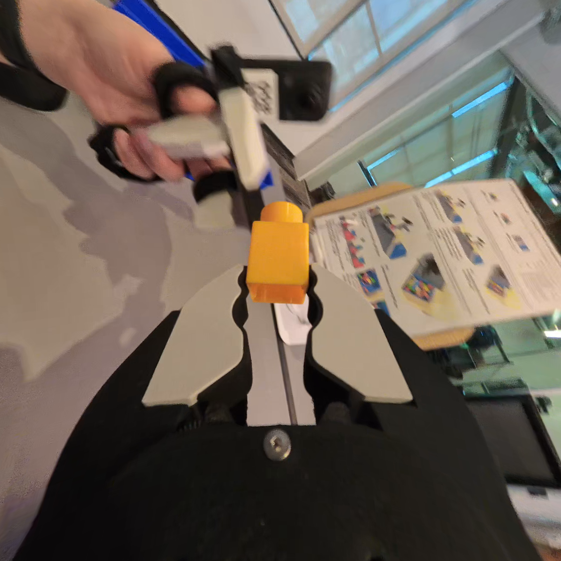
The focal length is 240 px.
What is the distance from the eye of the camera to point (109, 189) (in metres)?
0.322

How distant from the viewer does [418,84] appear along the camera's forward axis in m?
2.674

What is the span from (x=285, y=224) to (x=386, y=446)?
0.106 m

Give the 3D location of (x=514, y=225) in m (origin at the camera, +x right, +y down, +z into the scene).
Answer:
(0.446, -0.106, 0.449)

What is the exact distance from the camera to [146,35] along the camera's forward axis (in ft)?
0.517

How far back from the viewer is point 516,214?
0.459 m

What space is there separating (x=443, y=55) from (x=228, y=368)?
12.907 feet

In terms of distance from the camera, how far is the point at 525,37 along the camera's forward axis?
2264 millimetres

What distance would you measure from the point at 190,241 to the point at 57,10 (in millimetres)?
272

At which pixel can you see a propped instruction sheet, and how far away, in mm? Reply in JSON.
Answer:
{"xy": [440, 249], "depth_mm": 433}

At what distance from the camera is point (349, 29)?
2365 millimetres

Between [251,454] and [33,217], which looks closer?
[251,454]

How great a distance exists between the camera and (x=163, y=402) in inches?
2.44

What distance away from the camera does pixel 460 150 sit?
13.809 ft

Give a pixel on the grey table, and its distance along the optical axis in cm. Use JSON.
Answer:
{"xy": [91, 273], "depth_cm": 27.1}

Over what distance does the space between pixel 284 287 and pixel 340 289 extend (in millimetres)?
28

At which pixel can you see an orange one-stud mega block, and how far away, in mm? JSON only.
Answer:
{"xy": [278, 255], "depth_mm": 122}

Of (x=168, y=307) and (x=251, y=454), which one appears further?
(x=168, y=307)

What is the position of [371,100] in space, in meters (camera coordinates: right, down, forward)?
(1.147, -2.282, 2.977)

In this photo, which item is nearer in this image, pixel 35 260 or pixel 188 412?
pixel 188 412
